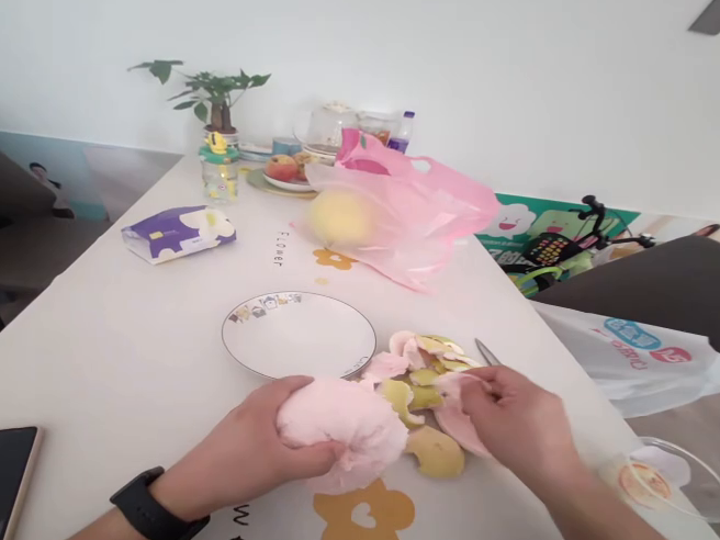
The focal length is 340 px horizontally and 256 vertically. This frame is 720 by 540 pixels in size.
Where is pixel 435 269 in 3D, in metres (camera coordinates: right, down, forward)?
(0.128, 0.004, 0.634)

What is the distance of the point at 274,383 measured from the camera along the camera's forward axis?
28.6 cm

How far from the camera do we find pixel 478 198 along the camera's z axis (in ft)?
1.877

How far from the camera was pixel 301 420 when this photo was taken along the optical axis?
251 millimetres

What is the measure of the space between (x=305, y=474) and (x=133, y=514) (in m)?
0.119

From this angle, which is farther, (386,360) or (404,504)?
(386,360)

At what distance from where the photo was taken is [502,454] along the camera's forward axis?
23.3cm

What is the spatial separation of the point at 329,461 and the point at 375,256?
49.4 centimetres

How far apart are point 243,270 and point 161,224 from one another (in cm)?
17.3

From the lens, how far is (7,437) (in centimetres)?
25.0

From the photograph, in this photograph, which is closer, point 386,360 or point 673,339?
point 386,360

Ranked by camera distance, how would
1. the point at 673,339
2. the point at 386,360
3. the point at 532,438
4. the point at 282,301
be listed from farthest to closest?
1. the point at 673,339
2. the point at 282,301
3. the point at 386,360
4. the point at 532,438

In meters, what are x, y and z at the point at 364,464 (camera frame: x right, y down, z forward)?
(0.004, 0.208, 0.246)

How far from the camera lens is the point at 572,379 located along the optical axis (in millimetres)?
514

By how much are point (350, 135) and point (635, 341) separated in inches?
33.07

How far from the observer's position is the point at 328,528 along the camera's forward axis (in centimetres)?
25.3

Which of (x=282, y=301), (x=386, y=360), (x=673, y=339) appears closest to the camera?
(x=386, y=360)

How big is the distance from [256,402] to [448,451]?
9.03 inches

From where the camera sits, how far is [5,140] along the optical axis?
1238 mm

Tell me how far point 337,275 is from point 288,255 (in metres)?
0.116

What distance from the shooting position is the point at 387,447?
260 mm

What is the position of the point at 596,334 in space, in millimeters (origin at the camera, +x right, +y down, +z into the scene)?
(520, 195, 810)
